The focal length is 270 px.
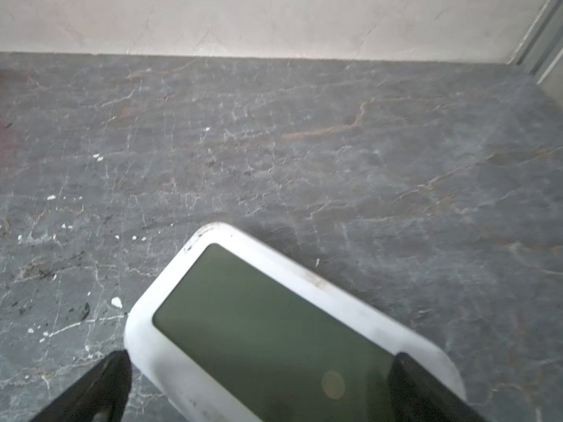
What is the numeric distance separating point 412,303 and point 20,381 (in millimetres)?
230

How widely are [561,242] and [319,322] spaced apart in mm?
199

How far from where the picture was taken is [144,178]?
0.230 m

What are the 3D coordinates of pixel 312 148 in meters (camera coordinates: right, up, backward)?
(0.028, 0.056, -0.256)

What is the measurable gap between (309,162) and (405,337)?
161 mm

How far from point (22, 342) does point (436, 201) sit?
29.7 centimetres

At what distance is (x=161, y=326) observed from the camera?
0.114 metres

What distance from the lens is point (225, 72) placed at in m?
0.342

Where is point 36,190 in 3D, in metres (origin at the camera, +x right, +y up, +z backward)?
(-0.216, 0.017, -0.218)

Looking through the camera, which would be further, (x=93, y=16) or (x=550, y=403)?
(x=93, y=16)

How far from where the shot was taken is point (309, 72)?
13.48 inches

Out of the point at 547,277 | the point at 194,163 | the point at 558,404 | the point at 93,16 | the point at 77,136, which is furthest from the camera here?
the point at 93,16

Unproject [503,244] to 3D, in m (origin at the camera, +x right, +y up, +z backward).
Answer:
(0.154, -0.022, -0.199)

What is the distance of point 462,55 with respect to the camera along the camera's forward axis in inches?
15.44

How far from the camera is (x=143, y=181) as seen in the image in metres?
0.227

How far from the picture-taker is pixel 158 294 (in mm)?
121

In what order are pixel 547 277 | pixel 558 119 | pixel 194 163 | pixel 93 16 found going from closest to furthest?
pixel 547 277 → pixel 194 163 → pixel 558 119 → pixel 93 16

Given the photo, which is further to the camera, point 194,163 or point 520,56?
point 520,56

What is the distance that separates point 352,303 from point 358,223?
0.094m

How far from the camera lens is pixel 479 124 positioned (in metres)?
0.282

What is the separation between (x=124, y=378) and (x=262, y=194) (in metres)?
0.155

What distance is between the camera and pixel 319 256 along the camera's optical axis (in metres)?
0.189

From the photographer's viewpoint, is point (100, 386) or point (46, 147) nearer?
point (100, 386)
